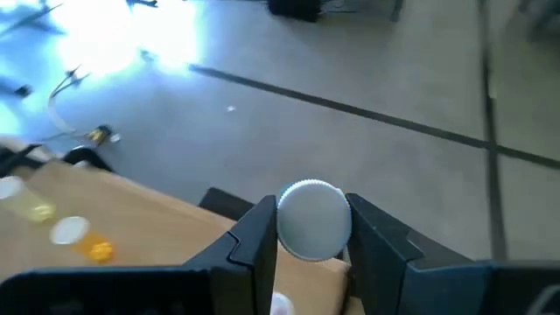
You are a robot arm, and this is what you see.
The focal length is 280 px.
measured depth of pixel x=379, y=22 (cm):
255.4
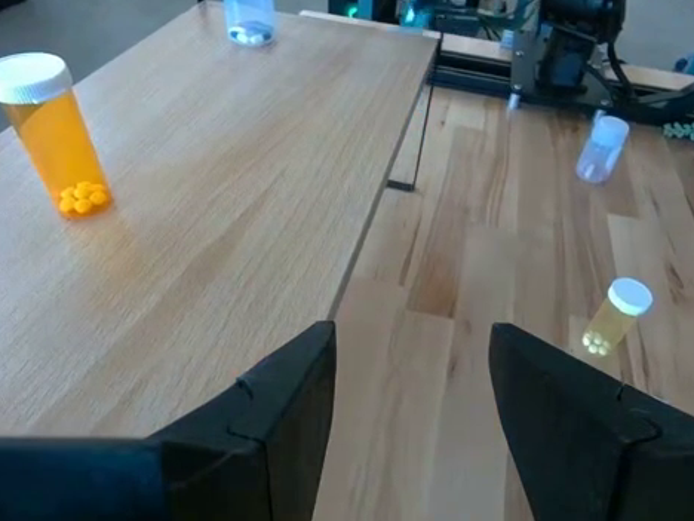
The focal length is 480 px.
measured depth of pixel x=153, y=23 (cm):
278.6
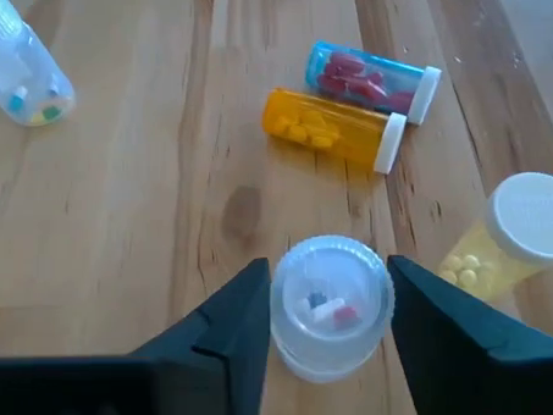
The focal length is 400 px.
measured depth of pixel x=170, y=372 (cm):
3.8
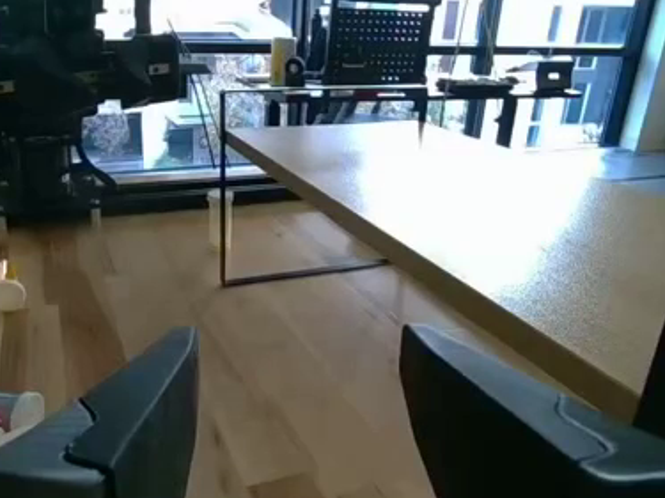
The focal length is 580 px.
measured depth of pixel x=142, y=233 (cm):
63.8
